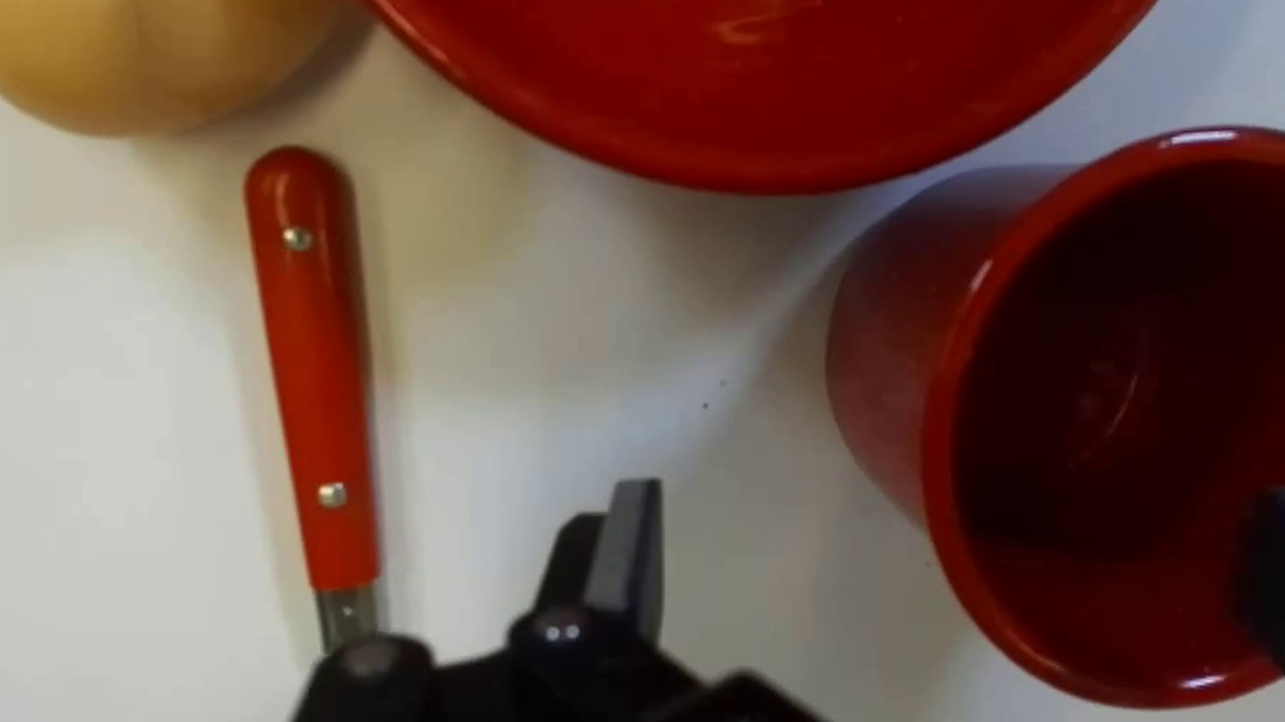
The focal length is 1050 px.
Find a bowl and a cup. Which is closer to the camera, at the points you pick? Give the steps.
Bowl: pixel (768, 36), depth ~ 21.1 cm
Cup: pixel (1144, 331), depth ~ 23.3 cm
Compare the depths: 21.1 < 23.3
Closer to the camera: bowl
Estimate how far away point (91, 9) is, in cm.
16.5
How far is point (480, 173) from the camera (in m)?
0.216
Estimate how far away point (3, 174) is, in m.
0.201
